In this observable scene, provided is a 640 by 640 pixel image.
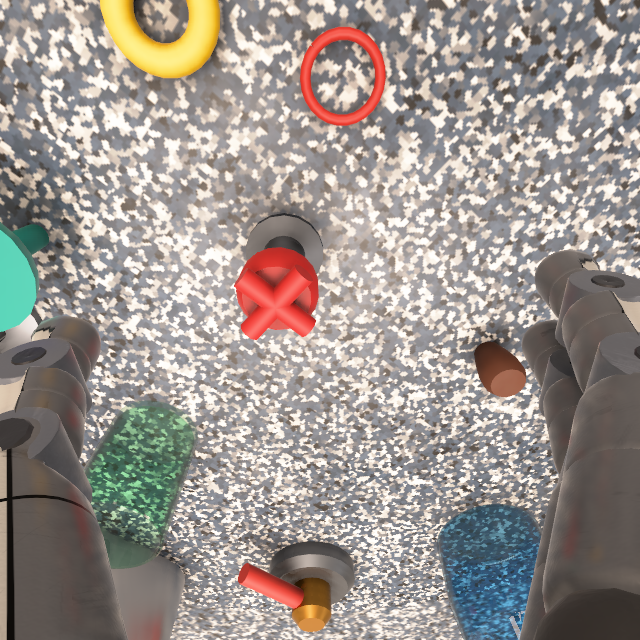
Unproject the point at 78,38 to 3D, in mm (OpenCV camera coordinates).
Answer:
(-130, -151, 223)

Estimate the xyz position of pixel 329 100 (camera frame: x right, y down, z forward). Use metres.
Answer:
(0.005, -0.126, 0.239)

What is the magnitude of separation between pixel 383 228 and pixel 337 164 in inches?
2.01

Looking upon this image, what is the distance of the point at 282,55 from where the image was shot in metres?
0.229

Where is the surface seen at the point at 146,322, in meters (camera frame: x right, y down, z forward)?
(-0.128, 0.002, 0.306)

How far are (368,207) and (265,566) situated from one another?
0.397 m

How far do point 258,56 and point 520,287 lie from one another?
0.226m

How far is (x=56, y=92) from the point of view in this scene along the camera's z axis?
235 mm

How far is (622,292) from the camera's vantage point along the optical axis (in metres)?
0.092

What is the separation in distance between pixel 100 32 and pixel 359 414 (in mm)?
307

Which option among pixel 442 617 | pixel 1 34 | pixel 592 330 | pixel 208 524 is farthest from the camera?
pixel 442 617

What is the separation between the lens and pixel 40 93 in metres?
0.235

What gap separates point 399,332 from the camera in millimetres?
314

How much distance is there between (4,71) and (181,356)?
0.201 meters

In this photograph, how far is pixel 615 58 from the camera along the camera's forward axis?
23.2 cm

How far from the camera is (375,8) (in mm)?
219

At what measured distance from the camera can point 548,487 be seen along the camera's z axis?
398 millimetres

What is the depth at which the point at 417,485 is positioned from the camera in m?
0.394

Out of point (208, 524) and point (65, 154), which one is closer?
point (65, 154)

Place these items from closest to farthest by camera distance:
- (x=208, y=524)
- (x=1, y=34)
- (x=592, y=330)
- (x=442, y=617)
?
1. (x=592, y=330)
2. (x=1, y=34)
3. (x=208, y=524)
4. (x=442, y=617)

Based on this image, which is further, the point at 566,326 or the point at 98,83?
the point at 98,83

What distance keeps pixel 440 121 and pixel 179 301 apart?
20.8 centimetres

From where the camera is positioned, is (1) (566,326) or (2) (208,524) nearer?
(1) (566,326)
